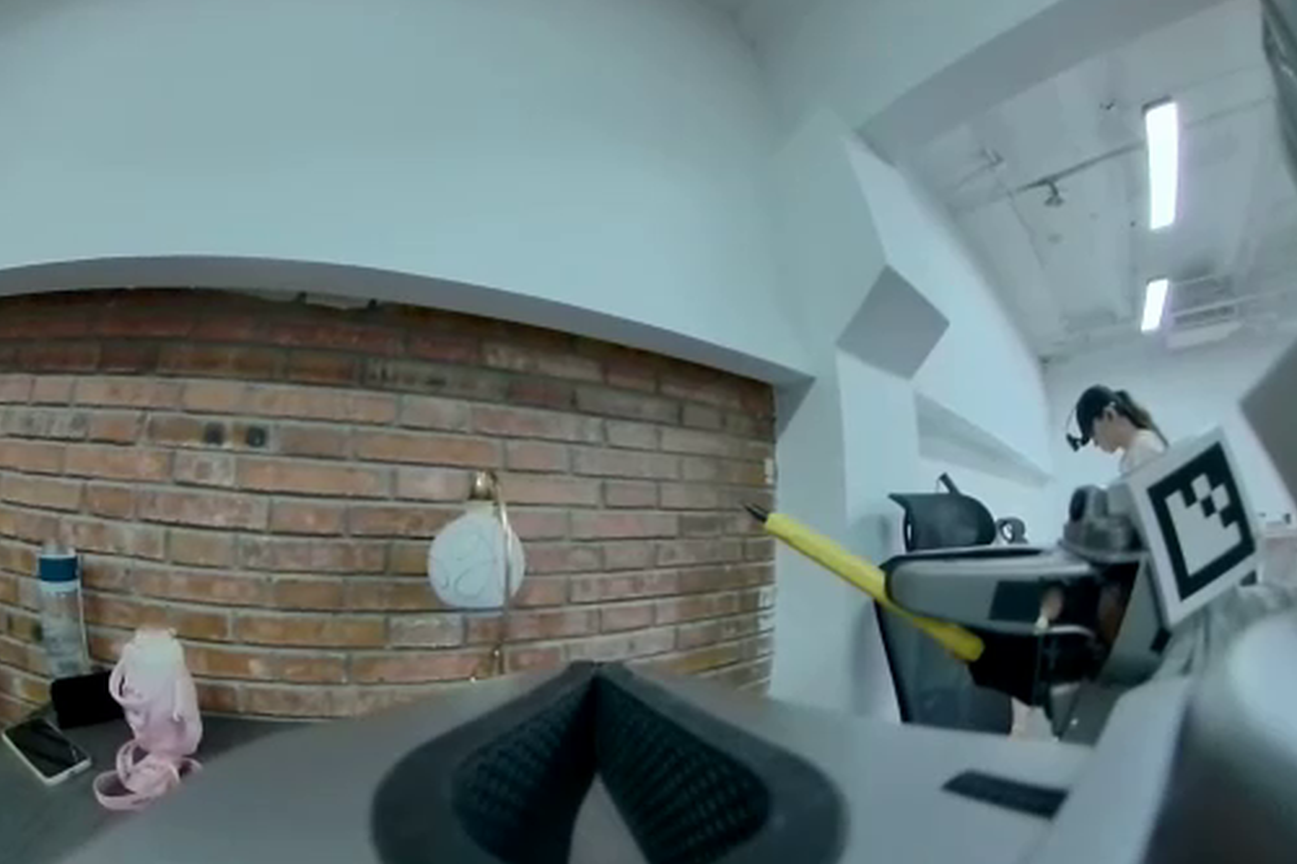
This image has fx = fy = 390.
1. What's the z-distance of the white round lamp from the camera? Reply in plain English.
That's 46.9 centimeters.
